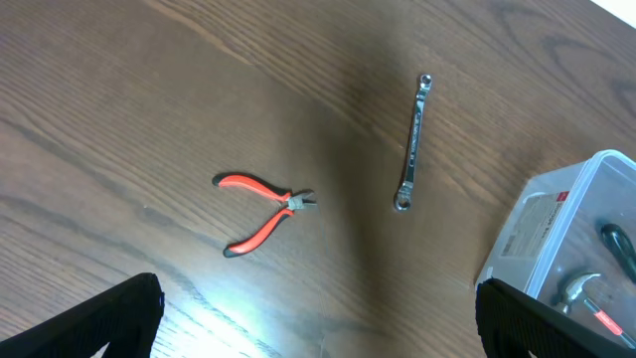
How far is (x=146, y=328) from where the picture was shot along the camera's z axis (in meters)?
0.09

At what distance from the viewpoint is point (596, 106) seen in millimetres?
427

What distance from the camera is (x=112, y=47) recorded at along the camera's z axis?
1.155ft

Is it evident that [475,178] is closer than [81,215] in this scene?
No

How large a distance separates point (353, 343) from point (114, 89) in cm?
37.2

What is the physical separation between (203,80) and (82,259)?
8.70 inches

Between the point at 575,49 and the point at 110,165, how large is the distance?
1.970 ft

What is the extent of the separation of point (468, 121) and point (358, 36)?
172 millimetres

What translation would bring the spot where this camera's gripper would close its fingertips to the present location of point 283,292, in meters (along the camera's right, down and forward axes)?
(-0.037, 0.085, 0.242)

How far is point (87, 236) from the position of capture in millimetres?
320

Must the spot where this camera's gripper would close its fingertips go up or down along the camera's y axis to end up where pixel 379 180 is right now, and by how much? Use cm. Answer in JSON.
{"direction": "up", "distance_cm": 3.3}

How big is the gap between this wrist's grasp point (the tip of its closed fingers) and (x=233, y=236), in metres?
0.26

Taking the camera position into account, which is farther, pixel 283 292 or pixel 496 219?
pixel 496 219

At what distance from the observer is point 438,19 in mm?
415

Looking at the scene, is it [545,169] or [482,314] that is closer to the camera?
[482,314]

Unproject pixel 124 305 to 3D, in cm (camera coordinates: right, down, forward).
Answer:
(-4.8, 3.1, 7.8)

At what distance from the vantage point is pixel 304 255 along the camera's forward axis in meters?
0.35

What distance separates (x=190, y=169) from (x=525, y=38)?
0.46m

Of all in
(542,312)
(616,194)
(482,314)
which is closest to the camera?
(542,312)

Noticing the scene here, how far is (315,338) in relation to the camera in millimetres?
334

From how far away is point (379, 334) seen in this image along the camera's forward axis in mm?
343

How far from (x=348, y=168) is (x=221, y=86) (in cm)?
17.1

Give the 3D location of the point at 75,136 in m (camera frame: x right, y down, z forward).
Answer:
(-0.255, -0.045, 0.332)

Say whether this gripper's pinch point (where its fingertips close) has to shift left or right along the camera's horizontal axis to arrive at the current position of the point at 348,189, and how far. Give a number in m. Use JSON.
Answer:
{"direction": "right", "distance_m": 0.033}

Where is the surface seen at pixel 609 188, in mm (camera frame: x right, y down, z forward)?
(369, 11, 407)

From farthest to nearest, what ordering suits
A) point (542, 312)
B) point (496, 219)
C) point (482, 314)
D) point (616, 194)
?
point (616, 194), point (496, 219), point (482, 314), point (542, 312)

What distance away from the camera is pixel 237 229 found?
0.34 metres
